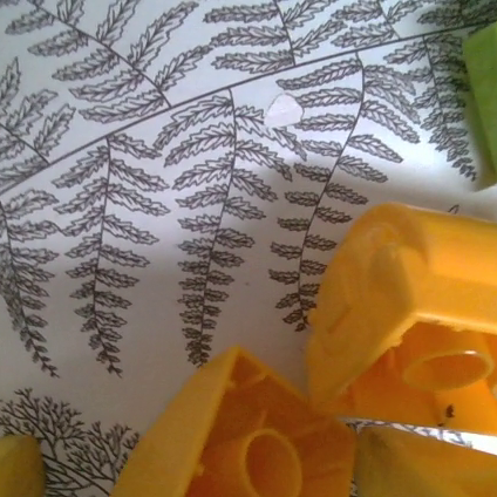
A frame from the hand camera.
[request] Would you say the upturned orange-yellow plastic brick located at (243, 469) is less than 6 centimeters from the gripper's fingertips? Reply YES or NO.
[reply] YES
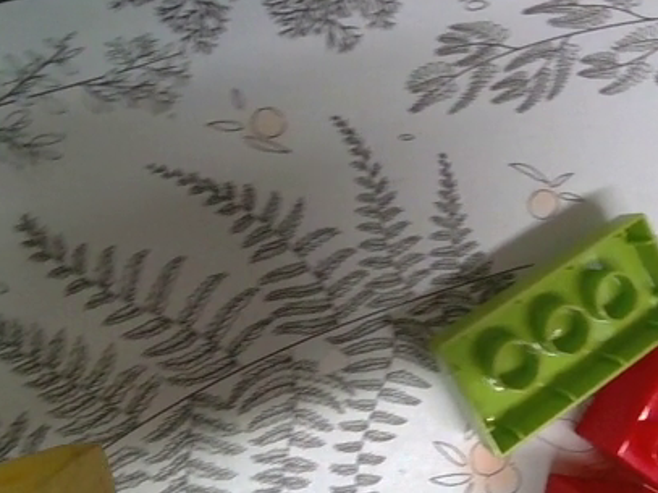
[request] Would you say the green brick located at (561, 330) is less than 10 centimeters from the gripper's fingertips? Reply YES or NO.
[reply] YES
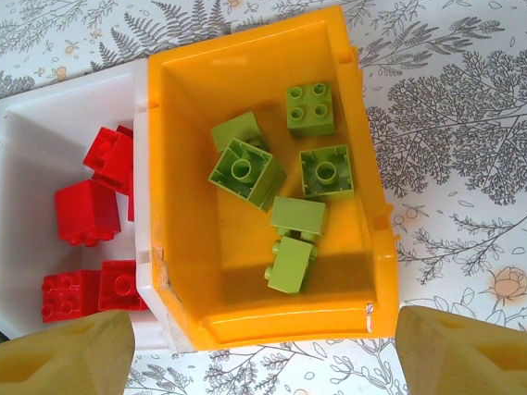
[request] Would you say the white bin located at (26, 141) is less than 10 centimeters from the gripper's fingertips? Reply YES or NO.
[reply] NO
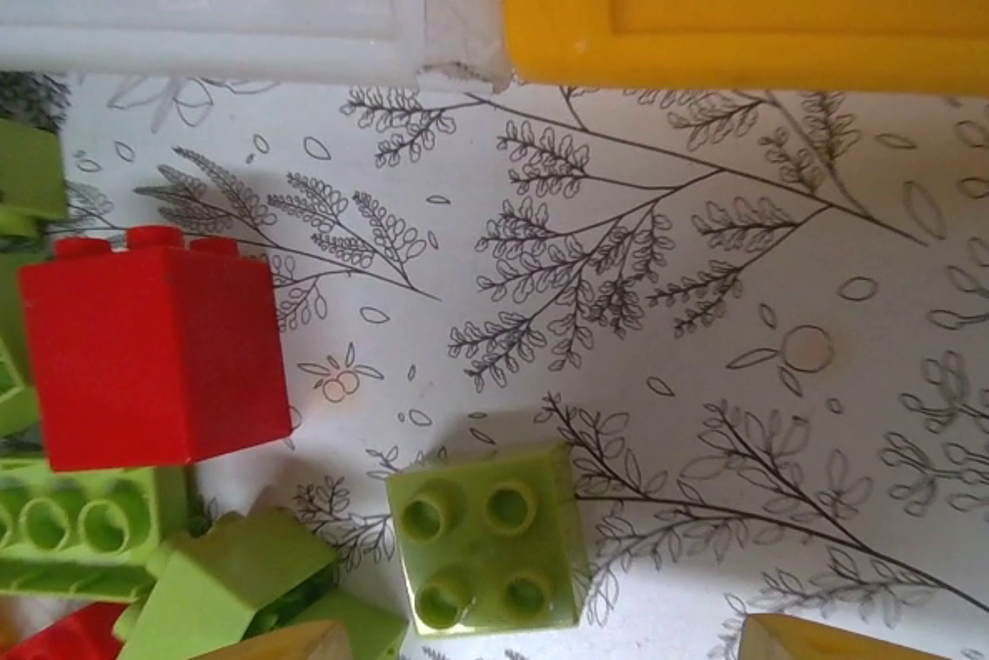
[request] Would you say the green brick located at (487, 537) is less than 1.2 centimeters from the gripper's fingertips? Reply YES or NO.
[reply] NO
